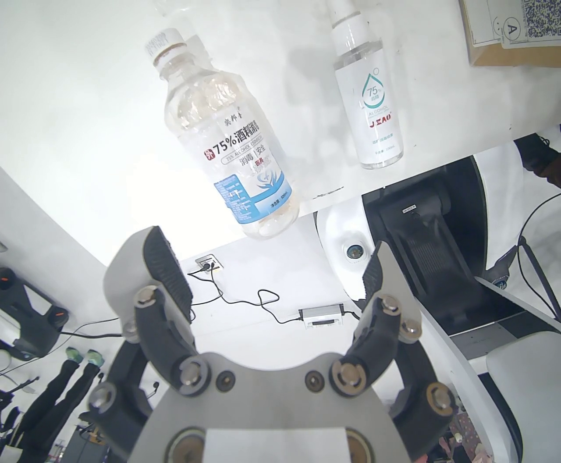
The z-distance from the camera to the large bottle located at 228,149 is 0.16 m.
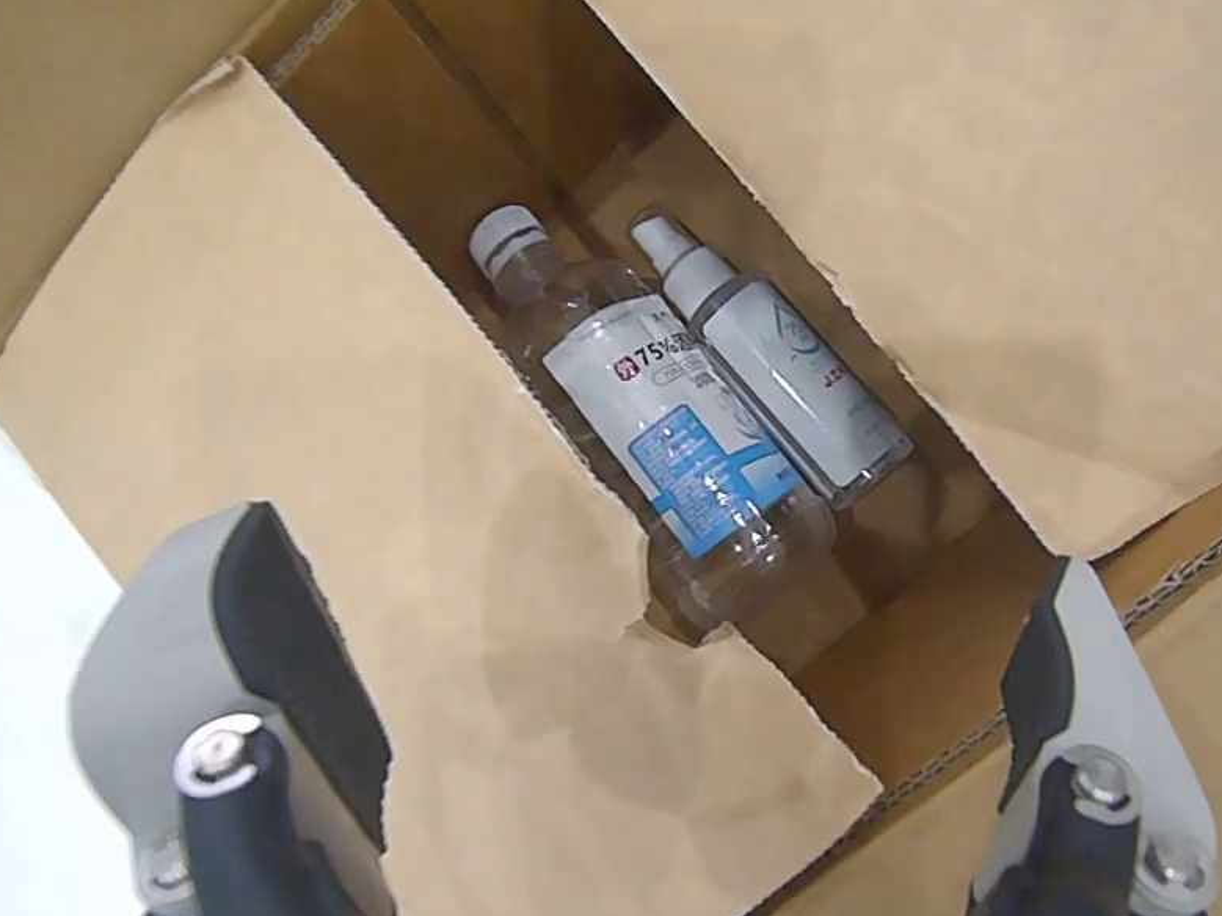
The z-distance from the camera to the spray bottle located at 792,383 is 0.28 m.
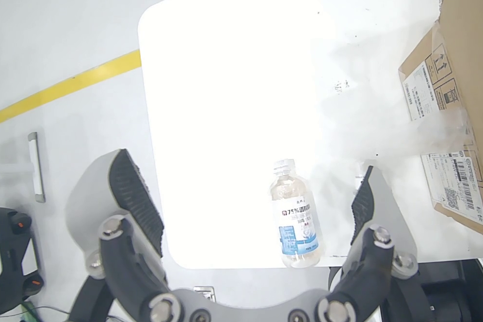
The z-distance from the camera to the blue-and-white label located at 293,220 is 0.37 m.
